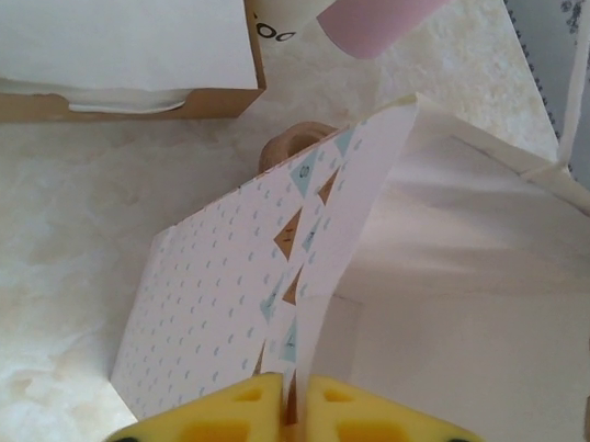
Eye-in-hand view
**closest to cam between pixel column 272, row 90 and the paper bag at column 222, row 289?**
the paper bag at column 222, row 289

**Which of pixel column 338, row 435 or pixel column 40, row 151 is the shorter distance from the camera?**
pixel column 338, row 435

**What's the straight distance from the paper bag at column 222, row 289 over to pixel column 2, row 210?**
~21.4 centimeters

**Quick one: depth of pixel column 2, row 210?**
~28.6 centimeters

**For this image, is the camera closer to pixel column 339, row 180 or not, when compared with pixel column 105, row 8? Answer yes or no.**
yes

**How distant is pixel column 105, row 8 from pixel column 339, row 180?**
~27.3 centimeters

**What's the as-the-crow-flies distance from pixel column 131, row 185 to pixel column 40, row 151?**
~6.5 centimeters

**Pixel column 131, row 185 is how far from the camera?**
~33.1 centimeters

